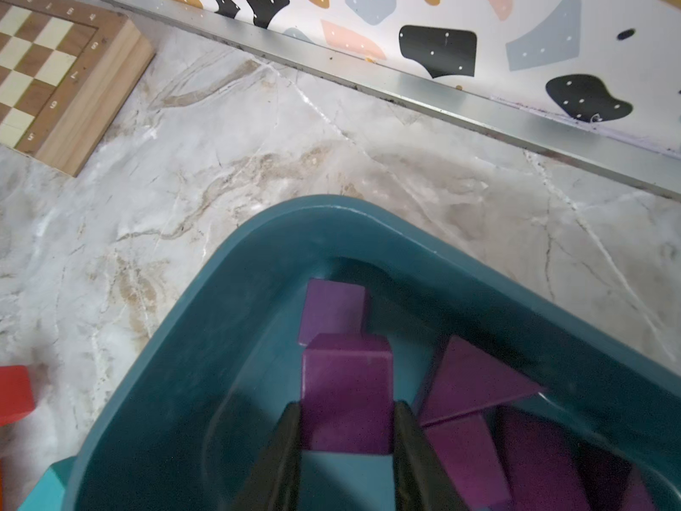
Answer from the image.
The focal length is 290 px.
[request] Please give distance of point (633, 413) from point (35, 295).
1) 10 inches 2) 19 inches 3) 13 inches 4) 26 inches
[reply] 3) 13 inches
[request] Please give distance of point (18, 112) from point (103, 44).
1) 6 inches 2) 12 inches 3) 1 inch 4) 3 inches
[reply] 4) 3 inches
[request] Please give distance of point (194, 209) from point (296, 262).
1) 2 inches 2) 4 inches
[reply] 2) 4 inches
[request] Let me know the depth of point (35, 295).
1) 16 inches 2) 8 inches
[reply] 2) 8 inches
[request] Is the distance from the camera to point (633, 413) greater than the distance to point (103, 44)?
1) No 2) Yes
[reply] 1) No
